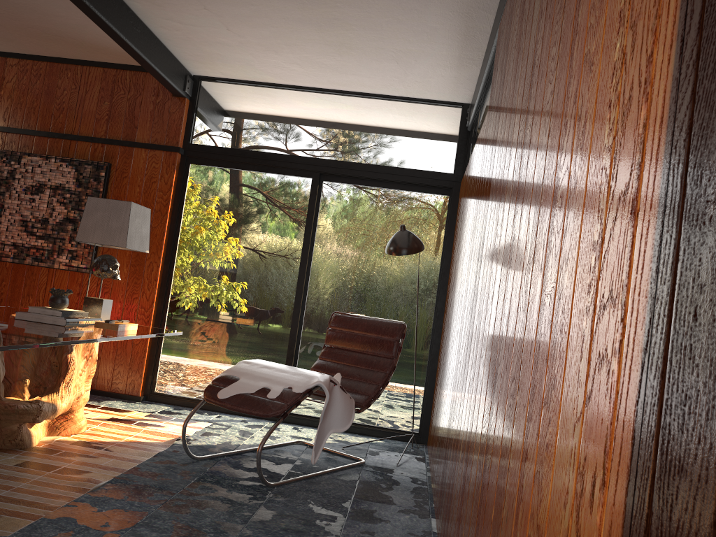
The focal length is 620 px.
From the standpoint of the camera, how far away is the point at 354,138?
4.78 metres

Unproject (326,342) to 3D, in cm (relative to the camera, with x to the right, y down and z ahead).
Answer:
(-22, 50, 424)

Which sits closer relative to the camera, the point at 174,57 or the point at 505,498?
the point at 505,498

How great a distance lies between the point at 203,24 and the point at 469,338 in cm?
276

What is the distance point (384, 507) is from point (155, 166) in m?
3.17

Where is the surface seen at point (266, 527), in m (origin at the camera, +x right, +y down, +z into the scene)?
(-0.37, 1.05, 2.52)

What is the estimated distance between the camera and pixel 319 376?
10.8ft

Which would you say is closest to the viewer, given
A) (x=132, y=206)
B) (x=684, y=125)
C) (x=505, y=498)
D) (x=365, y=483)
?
(x=684, y=125)

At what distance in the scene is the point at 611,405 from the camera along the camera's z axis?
27.3 inches

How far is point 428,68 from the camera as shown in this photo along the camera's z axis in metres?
4.14

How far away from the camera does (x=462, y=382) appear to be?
8.11 feet

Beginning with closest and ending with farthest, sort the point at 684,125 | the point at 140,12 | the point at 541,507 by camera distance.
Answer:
the point at 684,125 < the point at 541,507 < the point at 140,12

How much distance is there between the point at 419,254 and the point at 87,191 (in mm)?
2610

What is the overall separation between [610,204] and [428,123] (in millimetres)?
4083

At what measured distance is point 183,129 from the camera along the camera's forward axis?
4858 mm

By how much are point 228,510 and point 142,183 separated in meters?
2.96

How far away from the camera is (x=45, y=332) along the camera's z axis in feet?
9.09

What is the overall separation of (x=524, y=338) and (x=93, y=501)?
208 cm

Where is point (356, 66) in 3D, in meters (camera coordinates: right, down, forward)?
(-0.01, -1.40, 4.29)

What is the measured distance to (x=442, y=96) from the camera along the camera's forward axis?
4.64 m

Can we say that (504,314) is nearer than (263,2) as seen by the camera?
Yes

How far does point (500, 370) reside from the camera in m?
1.54

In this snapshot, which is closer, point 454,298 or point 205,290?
point 454,298
